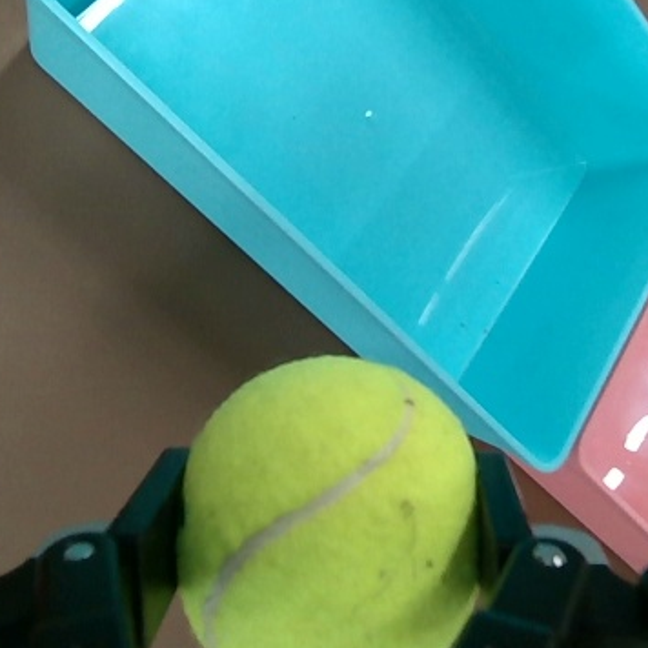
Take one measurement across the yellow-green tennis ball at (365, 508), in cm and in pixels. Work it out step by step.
Actual size ≈ 5.6 cm
Edge pixels: (184, 508), (474, 508)
Size in pixels = 474 - 184 = 290 px
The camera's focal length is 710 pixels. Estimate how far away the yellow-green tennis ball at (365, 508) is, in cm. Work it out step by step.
Distance from the camera = focal length · actual size / size in pixels = 710 · 5.6 / 290 = 13.7 cm
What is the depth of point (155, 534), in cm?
13.0
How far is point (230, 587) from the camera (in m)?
0.126
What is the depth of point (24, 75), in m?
0.326
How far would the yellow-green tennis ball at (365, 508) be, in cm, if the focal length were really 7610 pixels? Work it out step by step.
Distance from the camera = focal length · actual size / size in pixels = 7610 · 5.6 / 290 = 147.0 cm
